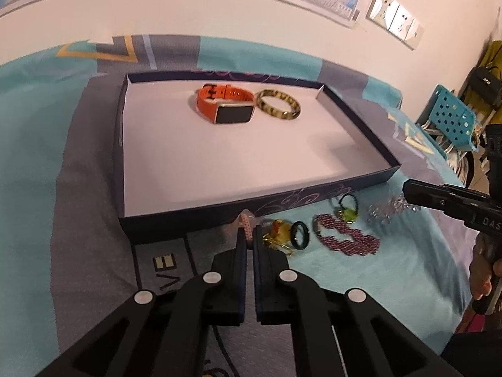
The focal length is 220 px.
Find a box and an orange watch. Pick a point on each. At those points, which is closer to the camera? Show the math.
Box: at (186, 174), depth ≈ 17.5 cm
Orange watch: at (214, 106), depth ≈ 21.1 cm
Depths: 17.5 < 21.1
Closer: box
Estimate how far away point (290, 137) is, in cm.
24.8
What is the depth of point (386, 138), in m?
0.335
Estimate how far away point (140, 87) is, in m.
0.222
